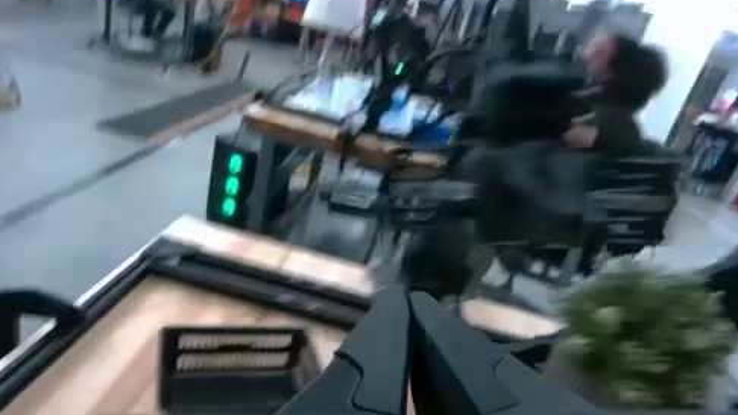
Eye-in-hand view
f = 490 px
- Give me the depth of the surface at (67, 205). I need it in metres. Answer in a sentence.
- It's about 2.51 metres away.
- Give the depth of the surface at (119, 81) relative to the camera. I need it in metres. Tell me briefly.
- Roughly 4.74 metres.
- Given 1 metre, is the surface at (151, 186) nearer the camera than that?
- no
